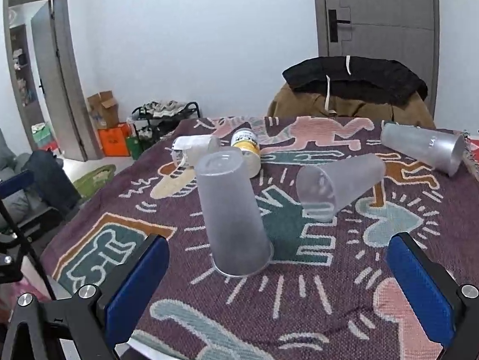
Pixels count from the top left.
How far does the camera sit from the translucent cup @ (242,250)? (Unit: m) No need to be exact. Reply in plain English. In camera coordinates, the translucent cup @ (242,250) has a depth of 0.30 meters.
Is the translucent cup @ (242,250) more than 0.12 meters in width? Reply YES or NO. NO
